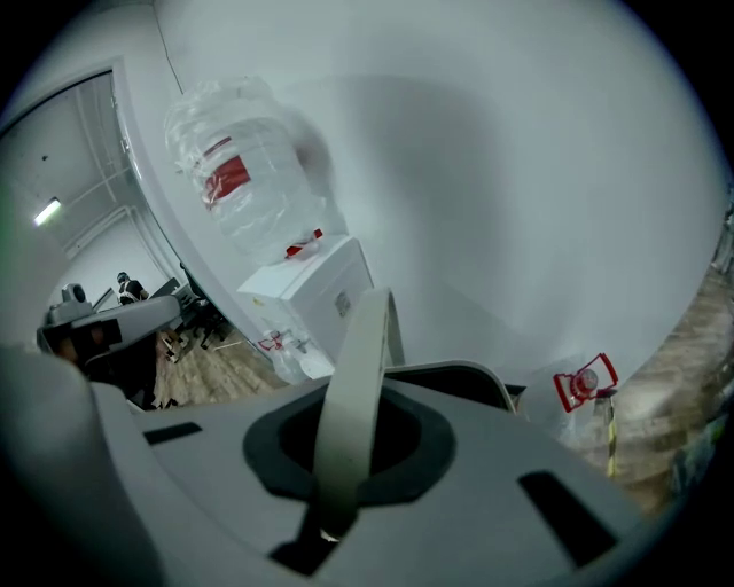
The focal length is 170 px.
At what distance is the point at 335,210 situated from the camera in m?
0.446

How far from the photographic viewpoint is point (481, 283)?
0.390 meters

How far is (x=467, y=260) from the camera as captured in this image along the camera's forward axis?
372 millimetres

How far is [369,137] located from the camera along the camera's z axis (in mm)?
286

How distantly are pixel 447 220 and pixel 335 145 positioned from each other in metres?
0.307

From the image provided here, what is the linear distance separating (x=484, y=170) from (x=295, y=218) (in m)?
0.380

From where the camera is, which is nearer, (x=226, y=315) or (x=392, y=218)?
(x=392, y=218)

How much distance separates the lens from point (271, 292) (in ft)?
1.100

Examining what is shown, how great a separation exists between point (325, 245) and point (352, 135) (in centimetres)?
26.9

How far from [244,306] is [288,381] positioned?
0.471 m

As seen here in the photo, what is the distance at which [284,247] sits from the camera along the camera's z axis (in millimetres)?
350

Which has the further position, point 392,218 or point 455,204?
point 392,218

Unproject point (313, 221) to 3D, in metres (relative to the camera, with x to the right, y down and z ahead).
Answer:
(-0.111, -0.159, 0.365)

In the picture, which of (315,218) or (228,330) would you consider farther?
(228,330)

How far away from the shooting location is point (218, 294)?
0.741 metres

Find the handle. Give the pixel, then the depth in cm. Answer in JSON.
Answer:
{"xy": [358, 368], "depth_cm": 8.3}

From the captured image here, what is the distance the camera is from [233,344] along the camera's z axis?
1.731 meters

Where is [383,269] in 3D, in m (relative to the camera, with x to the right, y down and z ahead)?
(0.061, -0.067, 0.511)
